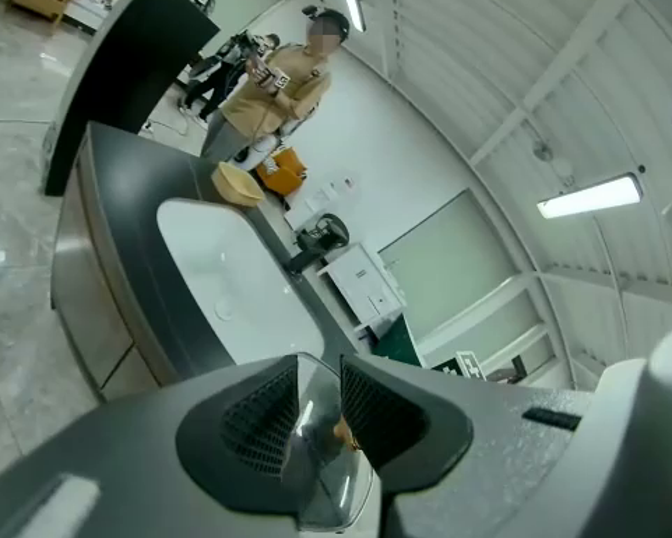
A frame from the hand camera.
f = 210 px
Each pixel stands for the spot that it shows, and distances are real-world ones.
What distance is there between point 342,164 and point 475,122? No need to be exact. 2.1 metres
Which lies at the greater depth: point 401,294 or point 289,329? Point 401,294
Tell me how far into the scene point 375,90 sits, measured from the camera. No need to be exact. 2.9 metres
Which has the lower depth value, point 342,164 or point 475,122? Point 475,122
How far away does point 486,315 sit from the point where this was shot? No need to be exact. 3.0 metres
Tell me the distance between point 289,329 and point 375,90. No need to be exact. 4.1 metres
Find the depth of point 365,302. No need to be exact. 2.9 metres
how far point 365,302 from point 401,294
No need to be exact. 0.6 metres
